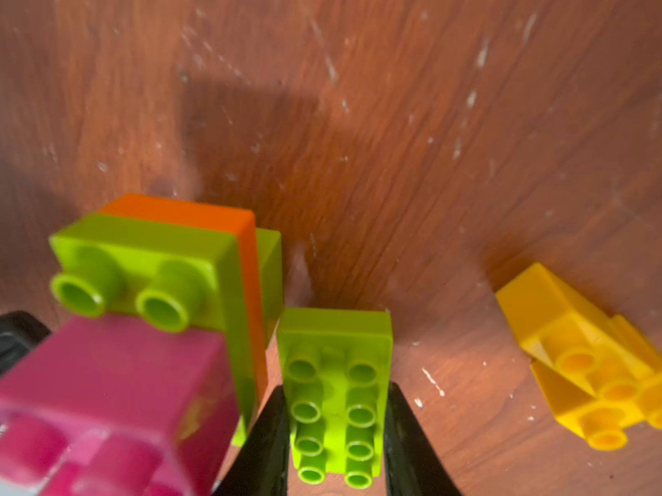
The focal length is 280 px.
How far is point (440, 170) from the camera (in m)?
0.072
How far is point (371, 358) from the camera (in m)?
0.072
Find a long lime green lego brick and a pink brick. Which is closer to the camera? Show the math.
Long lime green lego brick: at (268, 238), depth ≈ 8.1 cm
Pink brick: at (164, 388), depth ≈ 4.6 cm
Compare the depths: 4.6 < 8.1
Answer: pink brick
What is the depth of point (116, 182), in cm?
8.6
